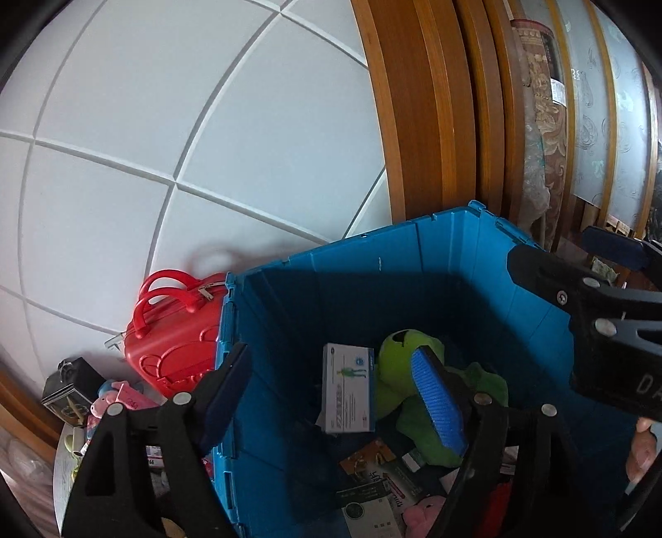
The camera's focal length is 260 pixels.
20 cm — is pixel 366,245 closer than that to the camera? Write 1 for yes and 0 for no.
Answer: 0
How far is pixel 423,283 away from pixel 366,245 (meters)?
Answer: 0.133
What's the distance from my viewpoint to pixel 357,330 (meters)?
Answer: 0.436
